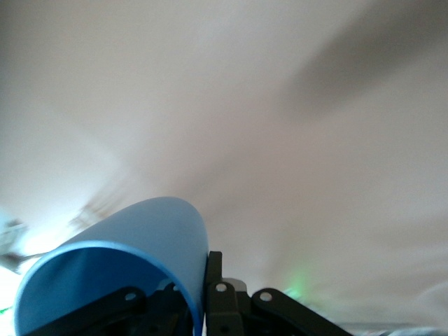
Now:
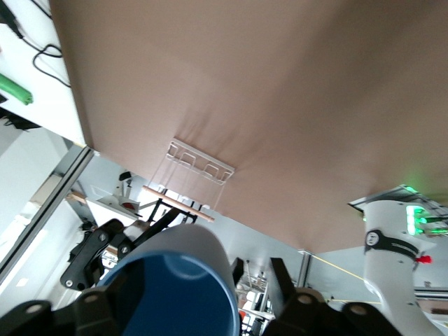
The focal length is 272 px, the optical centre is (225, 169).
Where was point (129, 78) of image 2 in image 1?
[48, 145]
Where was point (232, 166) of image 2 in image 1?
hidden
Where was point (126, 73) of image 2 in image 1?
[46, 140]
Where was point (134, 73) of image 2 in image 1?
[54, 142]
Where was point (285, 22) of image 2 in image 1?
[201, 148]
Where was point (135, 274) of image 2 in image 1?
on the gripper
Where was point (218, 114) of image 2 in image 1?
[133, 198]
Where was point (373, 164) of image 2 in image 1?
[265, 268]
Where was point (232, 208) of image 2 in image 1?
hidden
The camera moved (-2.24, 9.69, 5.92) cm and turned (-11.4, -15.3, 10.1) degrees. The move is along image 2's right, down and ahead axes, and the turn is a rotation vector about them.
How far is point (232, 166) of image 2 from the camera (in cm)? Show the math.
In image 1: hidden, so can't triangulate
Estimated depth ≈ 91.9 cm
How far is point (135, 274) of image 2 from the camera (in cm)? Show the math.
In image 1: it moves with the camera, so can't triangulate
Estimated depth ≈ 13.9 cm
